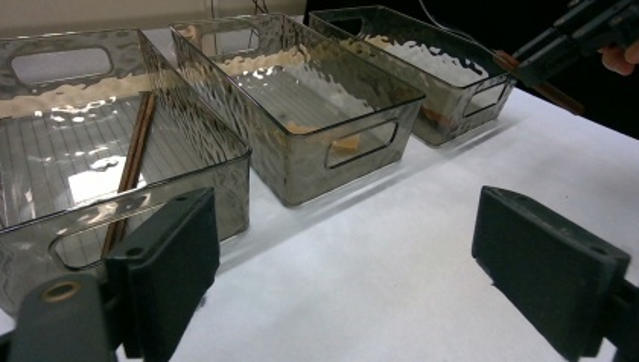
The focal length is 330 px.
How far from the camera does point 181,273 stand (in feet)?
0.243

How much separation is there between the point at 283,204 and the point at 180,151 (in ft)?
0.397

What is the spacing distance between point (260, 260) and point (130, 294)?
18.6cm

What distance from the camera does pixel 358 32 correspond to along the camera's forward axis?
1.837 ft

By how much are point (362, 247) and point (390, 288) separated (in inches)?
1.55

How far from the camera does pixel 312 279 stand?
23.7 cm

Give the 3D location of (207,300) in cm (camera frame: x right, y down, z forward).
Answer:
(-7.3, 7.8, 21.6)

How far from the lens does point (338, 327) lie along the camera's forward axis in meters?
0.212

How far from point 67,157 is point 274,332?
0.252 meters

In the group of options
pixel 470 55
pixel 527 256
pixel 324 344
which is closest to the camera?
pixel 527 256

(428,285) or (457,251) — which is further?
(457,251)

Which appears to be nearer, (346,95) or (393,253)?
(393,253)

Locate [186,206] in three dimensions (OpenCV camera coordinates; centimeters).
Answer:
(-3.3, 0.6, 8.3)

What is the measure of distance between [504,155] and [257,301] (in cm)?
32.7

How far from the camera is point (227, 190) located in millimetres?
221

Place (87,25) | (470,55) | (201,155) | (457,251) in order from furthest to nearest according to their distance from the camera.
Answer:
(87,25)
(470,55)
(201,155)
(457,251)

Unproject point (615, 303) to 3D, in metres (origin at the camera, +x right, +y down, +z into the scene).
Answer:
(0.056, 0.023, 0.062)

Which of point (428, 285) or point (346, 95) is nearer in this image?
point (428, 285)

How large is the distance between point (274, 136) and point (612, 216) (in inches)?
13.44

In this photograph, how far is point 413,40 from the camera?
0.524 m

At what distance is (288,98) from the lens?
1.407ft

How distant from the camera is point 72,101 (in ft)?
1.183

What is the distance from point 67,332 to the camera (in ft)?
0.157
